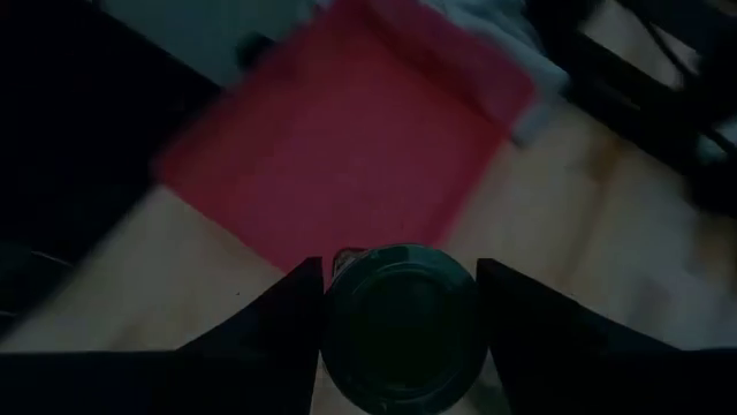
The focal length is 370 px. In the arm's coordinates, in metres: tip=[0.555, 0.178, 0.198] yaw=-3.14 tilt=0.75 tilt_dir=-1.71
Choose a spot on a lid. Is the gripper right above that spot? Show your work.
Lid: at (397, 302)
Spot straight below the gripper: (406, 273)
Offset right in the picture: about -0.005 m
Offset up in the picture: about -0.010 m
Picture right, in the arm's axes = (cos(yaw), sin(yaw)) = (cos(-3.14), sin(-3.14)) = (-1.000, -0.002)
Picture up, in the arm's axes = (-sin(yaw), cos(yaw)) = (0.002, -1.000)
Move = offset right * picture right + offset up * picture up = -0.005 * (-1.000, -0.002) + (-0.010) * (0.002, -1.000) = (0.005, 0.010) m
New position = tip + move = (0.555, 0.178) + (0.005, 0.010) = (0.560, 0.188) m
Length of the move = sqrt(0.005^2 + 0.010^2) = 0.011 m
Lined up (within 0.02 m)? 0.011 < 0.02, so yes
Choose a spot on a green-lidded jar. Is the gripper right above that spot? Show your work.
Green-lidded jar: at (397, 329)
Spot straight below the gripper: (406, 273)
Offset right in the picture: about -0.005 m
Offset up in the picture: about -0.016 m
Picture right, in the arm's axes = (cos(yaw), sin(yaw)) = (cos(-3.14), sin(-3.14)) = (-1.000, -0.002)
Picture up, in the arm's axes = (-sin(yaw), cos(yaw)) = (0.002, -1.000)
Move = offset right * picture right + offset up * picture up = -0.005 * (-1.000, -0.002) + (-0.016) * (0.002, -1.000) = (0.005, 0.016) m
New position = tip + move = (0.555, 0.178) + (0.005, 0.016) = (0.560, 0.194) m
Length of the move = sqrt(0.005^2 + 0.016^2) = 0.017 m
Lined up (within 0.02 m)? 0.017 < 0.02, so yes
